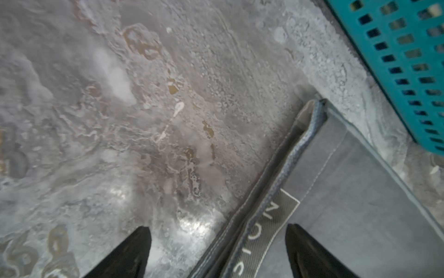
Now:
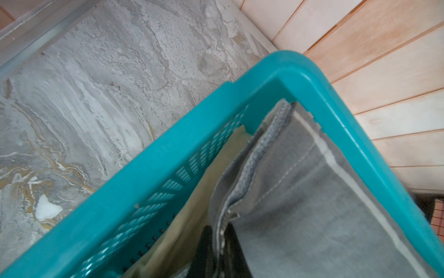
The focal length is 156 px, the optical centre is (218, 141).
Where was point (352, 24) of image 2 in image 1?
out of view
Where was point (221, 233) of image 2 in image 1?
moved
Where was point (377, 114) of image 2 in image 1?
out of view
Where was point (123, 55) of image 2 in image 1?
out of view
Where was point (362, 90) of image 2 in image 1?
out of view
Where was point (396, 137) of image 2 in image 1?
out of view
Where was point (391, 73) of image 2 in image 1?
out of view
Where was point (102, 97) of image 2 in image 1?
out of view
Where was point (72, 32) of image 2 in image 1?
out of view
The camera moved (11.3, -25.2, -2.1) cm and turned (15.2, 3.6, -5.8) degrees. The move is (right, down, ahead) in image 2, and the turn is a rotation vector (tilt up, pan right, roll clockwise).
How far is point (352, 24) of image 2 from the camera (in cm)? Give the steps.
Match in image 1: out of view, so can't triangulate
Depth by eye ≈ 18.5 cm
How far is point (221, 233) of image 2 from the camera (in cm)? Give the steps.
Match in image 1: it moved, so can't triangulate
Depth by eye ≈ 8.2 cm
